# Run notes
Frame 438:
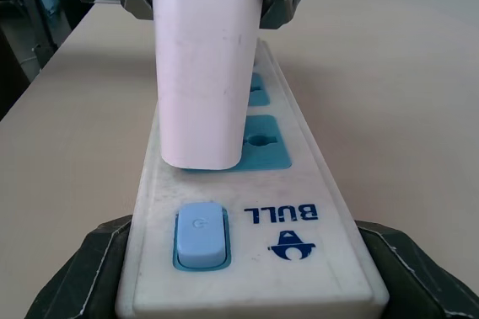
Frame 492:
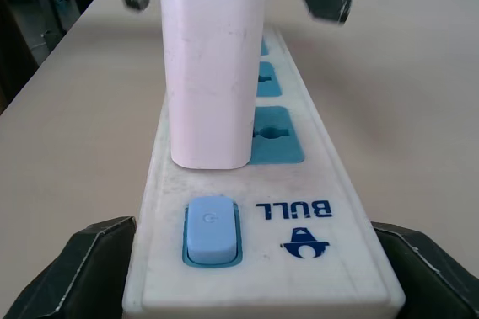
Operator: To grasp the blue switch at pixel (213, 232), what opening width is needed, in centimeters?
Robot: 1.1 cm
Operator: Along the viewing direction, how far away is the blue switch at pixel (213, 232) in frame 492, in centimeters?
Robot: 7.2 cm
